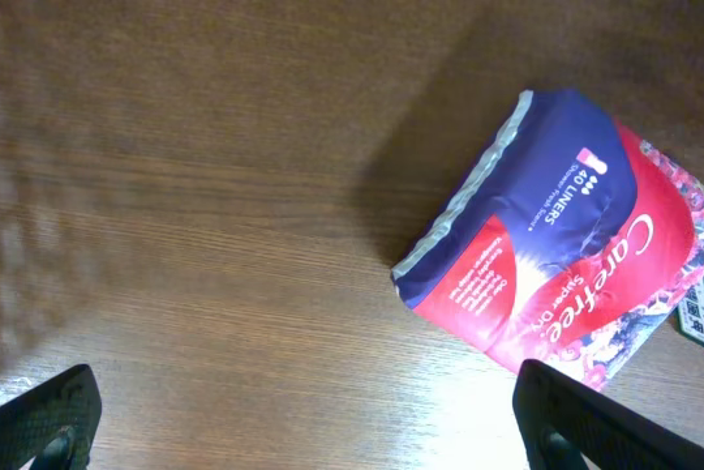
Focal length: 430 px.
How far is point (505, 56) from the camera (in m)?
0.241
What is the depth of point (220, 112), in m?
0.244
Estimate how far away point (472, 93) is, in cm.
24.5
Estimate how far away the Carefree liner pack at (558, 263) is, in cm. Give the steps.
Real size ≈ 13.0 cm
Edge pixels: (491, 356), (647, 142)
Size in the image = √((647 - 491)² + (356 - 142)²) = 265 px
Depth = focal length · real size / size in the image = 430 · 13.0 / 265 = 21.1 cm
